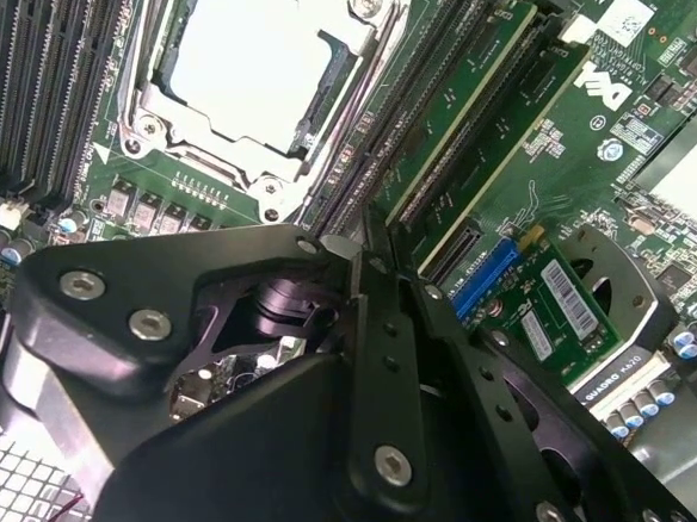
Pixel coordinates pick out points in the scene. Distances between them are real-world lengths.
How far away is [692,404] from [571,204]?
121mm

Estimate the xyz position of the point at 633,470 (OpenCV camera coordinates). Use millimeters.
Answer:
(57, 42, 95)

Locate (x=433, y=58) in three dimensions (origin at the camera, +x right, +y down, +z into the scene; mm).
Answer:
(27, -64, 150)

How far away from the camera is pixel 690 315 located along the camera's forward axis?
0.202 meters

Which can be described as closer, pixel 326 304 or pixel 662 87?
pixel 326 304

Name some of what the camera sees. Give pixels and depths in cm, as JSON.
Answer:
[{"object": "processor socket", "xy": [246, 63], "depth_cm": 14.7}]

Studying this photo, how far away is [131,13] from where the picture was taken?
0.477 feet

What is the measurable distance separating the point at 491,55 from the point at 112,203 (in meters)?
0.140

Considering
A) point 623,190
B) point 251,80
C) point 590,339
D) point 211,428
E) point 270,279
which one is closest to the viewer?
point 211,428

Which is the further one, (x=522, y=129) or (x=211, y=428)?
(x=522, y=129)

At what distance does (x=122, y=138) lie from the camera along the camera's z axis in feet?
0.550

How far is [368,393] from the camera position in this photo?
76 millimetres

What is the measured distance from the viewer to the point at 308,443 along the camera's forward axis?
2.75 inches

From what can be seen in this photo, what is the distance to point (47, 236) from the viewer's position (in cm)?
19.2

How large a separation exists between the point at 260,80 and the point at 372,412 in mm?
117

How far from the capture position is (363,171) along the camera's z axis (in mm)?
171

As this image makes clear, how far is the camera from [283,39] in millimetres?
144

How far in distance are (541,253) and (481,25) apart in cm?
7.7
